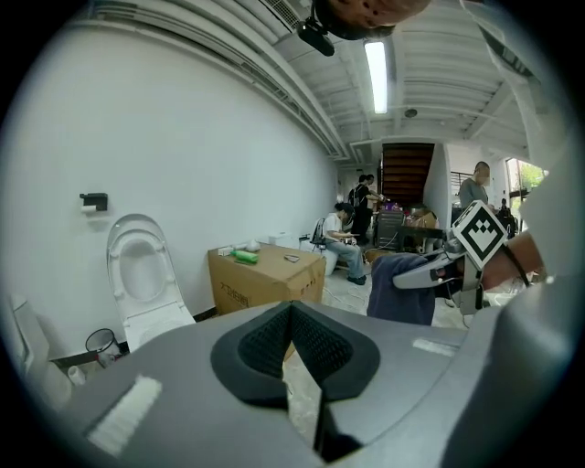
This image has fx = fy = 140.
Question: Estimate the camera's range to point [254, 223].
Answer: 1.44 m

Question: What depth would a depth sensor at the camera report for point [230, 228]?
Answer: 1.21 m

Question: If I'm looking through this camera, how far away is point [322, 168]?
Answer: 2.83 m

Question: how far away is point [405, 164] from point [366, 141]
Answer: 1.30 m

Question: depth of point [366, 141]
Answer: 2.35 m

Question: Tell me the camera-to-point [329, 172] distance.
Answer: 3.24 m

